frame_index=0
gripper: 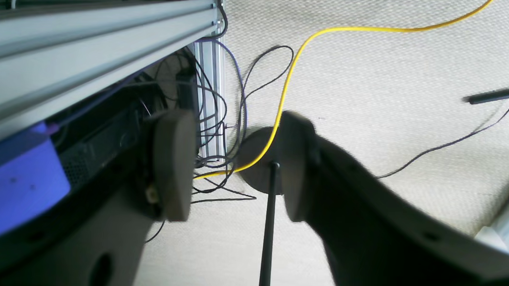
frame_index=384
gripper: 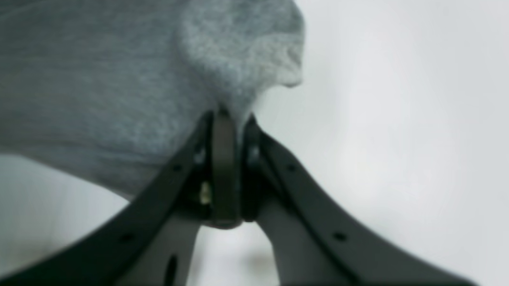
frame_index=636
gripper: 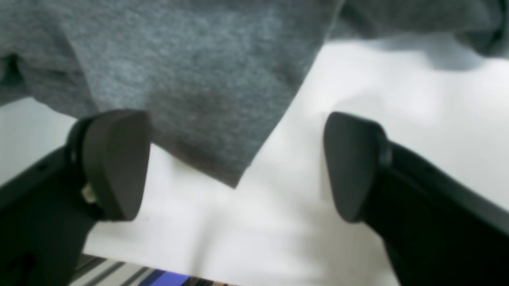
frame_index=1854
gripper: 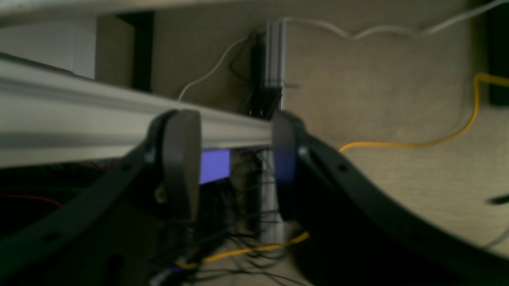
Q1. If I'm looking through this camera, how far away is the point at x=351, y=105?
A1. around 75.0 centimetres

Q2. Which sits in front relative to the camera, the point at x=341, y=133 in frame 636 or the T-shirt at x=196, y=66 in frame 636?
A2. the point at x=341, y=133 in frame 636

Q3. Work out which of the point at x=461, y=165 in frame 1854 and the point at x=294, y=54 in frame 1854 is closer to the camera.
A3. the point at x=461, y=165 in frame 1854

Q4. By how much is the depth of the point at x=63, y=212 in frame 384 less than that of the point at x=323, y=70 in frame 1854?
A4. 54.7 centimetres

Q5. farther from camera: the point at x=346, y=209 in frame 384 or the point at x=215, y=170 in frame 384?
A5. the point at x=346, y=209 in frame 384

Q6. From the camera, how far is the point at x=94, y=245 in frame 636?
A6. around 18.4 centimetres

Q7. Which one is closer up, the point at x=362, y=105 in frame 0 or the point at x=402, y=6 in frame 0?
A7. the point at x=402, y=6 in frame 0

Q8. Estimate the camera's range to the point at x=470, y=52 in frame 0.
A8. around 54.4 centimetres

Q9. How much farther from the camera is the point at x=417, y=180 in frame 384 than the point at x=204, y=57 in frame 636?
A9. 9.9 centimetres

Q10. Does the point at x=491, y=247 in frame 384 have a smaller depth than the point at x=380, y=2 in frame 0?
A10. yes

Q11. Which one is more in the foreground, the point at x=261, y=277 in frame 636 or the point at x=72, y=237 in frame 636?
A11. the point at x=72, y=237 in frame 636

